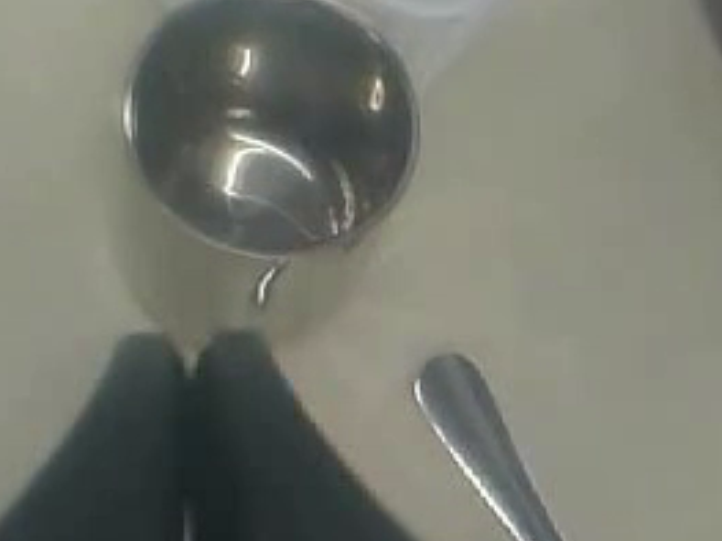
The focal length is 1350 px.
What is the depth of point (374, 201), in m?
0.310
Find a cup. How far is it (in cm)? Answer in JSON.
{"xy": [270, 111], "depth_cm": 33.1}
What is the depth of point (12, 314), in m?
0.362
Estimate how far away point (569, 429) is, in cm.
35.7
